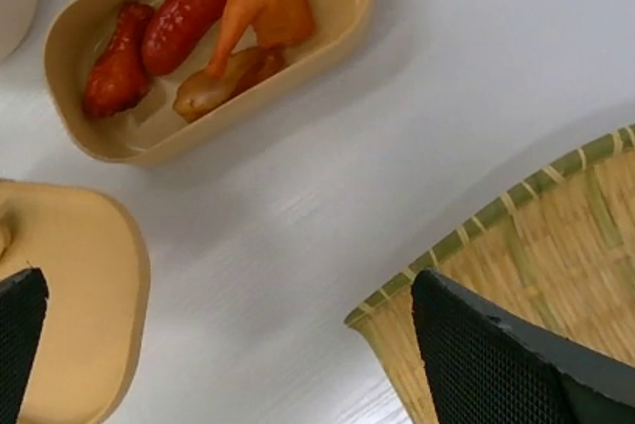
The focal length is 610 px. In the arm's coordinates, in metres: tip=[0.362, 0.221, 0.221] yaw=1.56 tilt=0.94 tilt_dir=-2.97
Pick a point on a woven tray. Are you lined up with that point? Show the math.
Woven tray: pixel (607, 249)
Spot straight below the gripper: (315, 247)
Gap right in the image: about 0.149 m
Gap up in the image: about 0.003 m
Image right, in the arm's axes = (cos(yaw), sin(yaw)) = (cos(1.56), sin(1.56)) = (0.011, 1.000)
Image up, in the arm's axes = (-sin(yaw), cos(yaw)) = (-1.000, 0.011)
Move = gap right * image right + gap up * image up = 0.149 * (0.011, 1.000) + 0.003 * (-1.000, 0.011) = (-0.001, 0.149) m
Target = tip + move = (0.362, 0.221) + (-0.001, 0.149) = (0.361, 0.370) m
Length of the move = sqrt((-0.001)^2 + 0.149^2) = 0.149 m
Lined up (within 0.02 m)? 0.149 >= 0.02, so no
